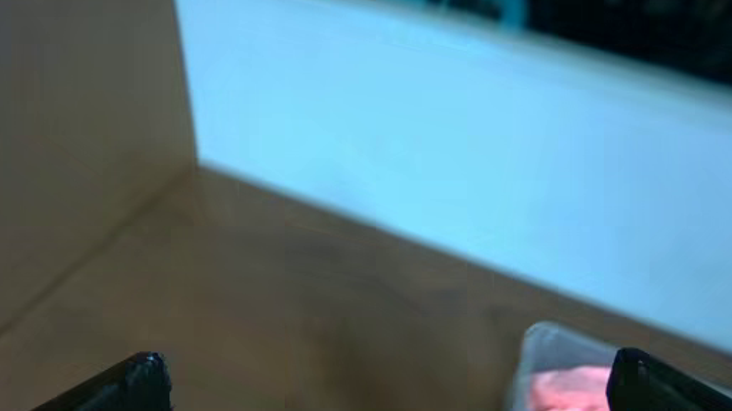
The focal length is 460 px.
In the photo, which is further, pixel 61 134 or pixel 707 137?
pixel 61 134

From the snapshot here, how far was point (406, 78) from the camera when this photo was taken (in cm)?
67.8

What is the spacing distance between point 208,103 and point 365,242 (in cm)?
37.8

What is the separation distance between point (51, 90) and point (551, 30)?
0.651m

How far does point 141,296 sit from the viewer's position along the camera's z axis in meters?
0.688

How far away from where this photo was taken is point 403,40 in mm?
646

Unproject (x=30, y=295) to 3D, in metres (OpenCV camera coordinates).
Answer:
(-0.475, 0.127, 0.659)

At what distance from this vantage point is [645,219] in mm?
668

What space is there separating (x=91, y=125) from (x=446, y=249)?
600 mm

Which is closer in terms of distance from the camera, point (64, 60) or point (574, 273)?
point (64, 60)

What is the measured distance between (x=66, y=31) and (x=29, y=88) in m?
0.088

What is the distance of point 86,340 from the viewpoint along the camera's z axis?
0.626 m

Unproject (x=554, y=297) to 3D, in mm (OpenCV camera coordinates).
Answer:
(327, 160, 788)

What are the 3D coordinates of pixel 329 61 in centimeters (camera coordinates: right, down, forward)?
(-5.5, -21.8, 70.6)

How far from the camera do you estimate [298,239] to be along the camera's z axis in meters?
0.813

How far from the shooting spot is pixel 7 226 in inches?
23.59

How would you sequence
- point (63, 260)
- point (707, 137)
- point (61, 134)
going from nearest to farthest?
1. point (707, 137)
2. point (61, 134)
3. point (63, 260)

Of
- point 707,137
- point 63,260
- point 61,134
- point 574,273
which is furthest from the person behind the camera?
point 574,273

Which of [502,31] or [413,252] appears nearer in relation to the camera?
[502,31]

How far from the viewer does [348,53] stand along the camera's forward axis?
2.256ft

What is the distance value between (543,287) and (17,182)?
2.631 feet

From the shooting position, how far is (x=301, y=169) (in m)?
0.855

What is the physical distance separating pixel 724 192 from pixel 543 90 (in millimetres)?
281
